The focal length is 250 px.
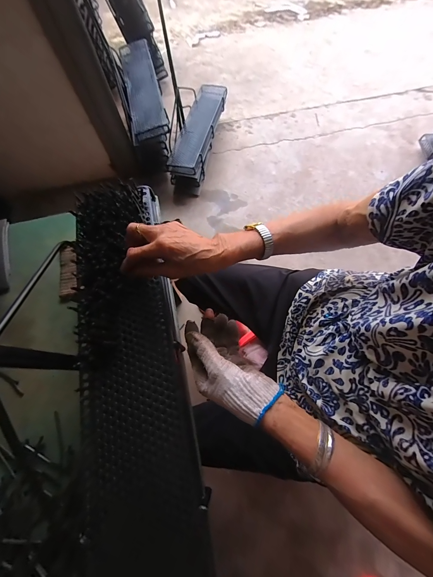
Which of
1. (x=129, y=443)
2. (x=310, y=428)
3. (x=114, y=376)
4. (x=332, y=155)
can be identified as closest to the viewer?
(x=310, y=428)

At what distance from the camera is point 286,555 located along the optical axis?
0.772 m

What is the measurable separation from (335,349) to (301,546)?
33.41 inches

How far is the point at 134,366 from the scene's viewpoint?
358mm

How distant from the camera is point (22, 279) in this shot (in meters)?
0.523

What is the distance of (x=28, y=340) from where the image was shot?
0.449m

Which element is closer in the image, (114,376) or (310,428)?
(310,428)

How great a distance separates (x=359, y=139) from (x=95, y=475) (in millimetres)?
1796

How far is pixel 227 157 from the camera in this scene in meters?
1.404

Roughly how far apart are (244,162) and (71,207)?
40.41 inches

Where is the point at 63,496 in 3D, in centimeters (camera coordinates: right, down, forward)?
(-22.4, 30.5, 36.4)

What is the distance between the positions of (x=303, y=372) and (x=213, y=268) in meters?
0.224

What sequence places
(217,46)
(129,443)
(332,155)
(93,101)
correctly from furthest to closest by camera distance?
(217,46)
(332,155)
(93,101)
(129,443)

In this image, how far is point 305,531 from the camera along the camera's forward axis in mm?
798

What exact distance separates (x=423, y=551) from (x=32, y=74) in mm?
1562

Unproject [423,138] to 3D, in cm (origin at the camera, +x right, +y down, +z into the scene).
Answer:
(109.6, -79.3, 130.9)

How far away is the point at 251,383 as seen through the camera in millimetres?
284

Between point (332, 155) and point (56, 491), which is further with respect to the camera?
point (332, 155)

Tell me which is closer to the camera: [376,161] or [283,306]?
[283,306]

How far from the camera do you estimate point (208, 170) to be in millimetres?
1357

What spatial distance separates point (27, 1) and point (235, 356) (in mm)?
1194

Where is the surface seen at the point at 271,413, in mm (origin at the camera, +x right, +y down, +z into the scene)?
(60, 137, 271)

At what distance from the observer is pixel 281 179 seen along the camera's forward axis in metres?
1.340
